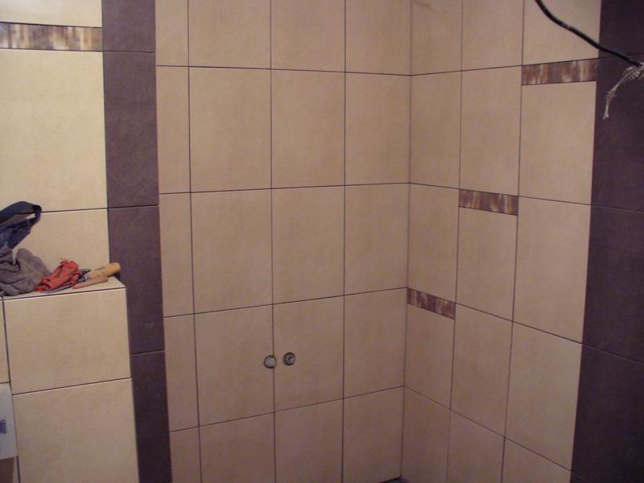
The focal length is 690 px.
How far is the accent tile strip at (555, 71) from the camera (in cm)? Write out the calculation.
Opposite edges: (521, 74), (597, 70)
True size ≈ 19.3 cm
Apparent size = sqrt((597 - 521)^2 + (74 - 70)^2) = 76 px
Depth = focal length * true size / apparent size = 690 * 19.3 / 76 = 175.2 cm
